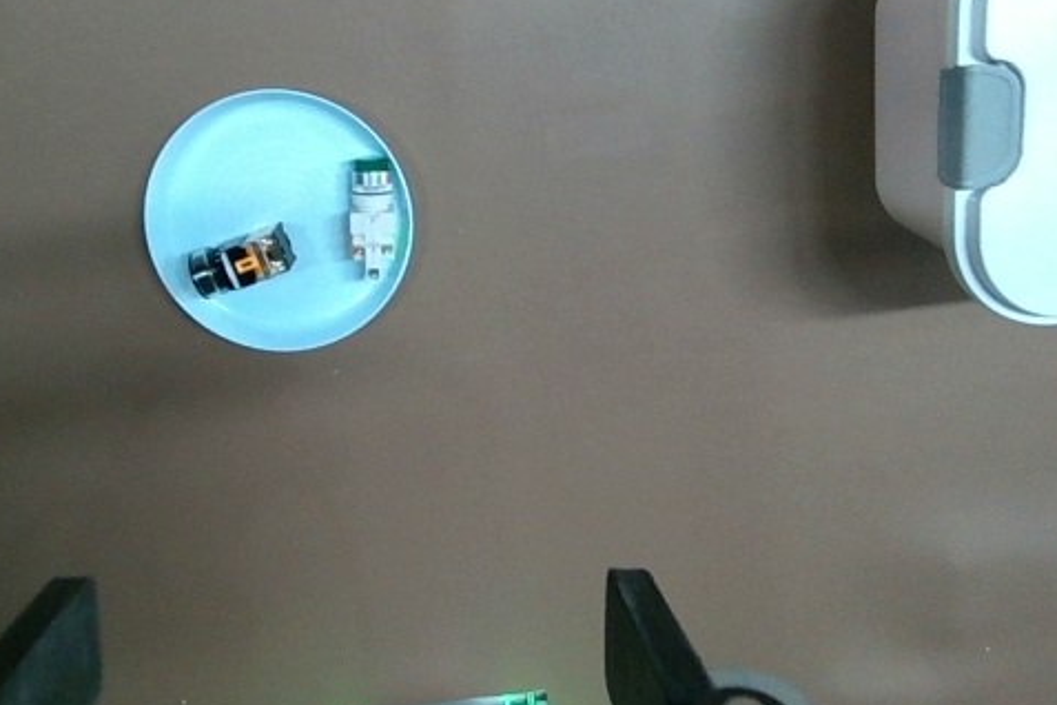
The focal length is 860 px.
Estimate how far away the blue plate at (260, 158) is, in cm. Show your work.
Real size ≈ 18.5 cm
Opposite edges: (145, 220), (411, 220)
Size in the image = 411 - 145 = 266 px
Distance = focal length * real size / size in the image = 860 * 18.5 / 266 = 59.8 cm
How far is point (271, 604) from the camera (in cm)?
69.1
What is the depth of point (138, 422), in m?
0.648
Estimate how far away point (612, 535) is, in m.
0.676
